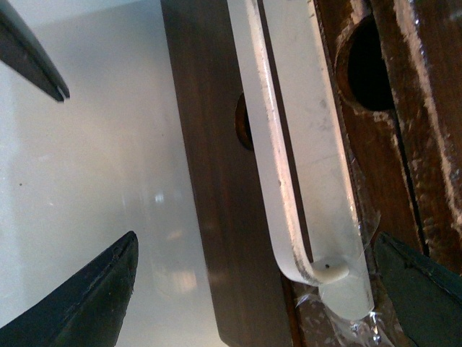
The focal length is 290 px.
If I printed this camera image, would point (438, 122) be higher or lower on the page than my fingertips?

higher

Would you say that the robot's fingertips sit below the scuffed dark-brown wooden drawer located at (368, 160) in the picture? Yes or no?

yes

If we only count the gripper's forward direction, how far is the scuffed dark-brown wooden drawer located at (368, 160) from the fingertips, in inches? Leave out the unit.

1.2

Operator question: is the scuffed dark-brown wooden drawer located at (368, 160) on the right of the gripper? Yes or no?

yes

